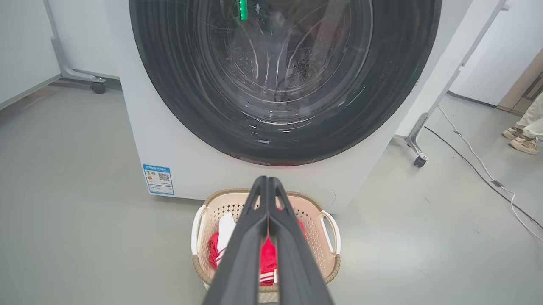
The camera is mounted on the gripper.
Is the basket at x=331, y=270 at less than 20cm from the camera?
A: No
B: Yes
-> A: No
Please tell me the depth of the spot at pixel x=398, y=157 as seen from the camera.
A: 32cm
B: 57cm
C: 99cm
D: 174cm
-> C: 99cm
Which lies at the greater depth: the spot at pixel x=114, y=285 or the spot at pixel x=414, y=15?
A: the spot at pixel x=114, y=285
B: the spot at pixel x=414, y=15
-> A: the spot at pixel x=114, y=285
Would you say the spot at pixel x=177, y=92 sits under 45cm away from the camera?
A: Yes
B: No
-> A: Yes
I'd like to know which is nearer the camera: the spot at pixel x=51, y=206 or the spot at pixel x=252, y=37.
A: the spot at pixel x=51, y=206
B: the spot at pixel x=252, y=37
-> B: the spot at pixel x=252, y=37
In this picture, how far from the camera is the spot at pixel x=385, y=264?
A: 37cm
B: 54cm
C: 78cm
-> B: 54cm
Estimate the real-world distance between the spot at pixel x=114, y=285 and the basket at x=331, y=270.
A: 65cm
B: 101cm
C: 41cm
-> C: 41cm
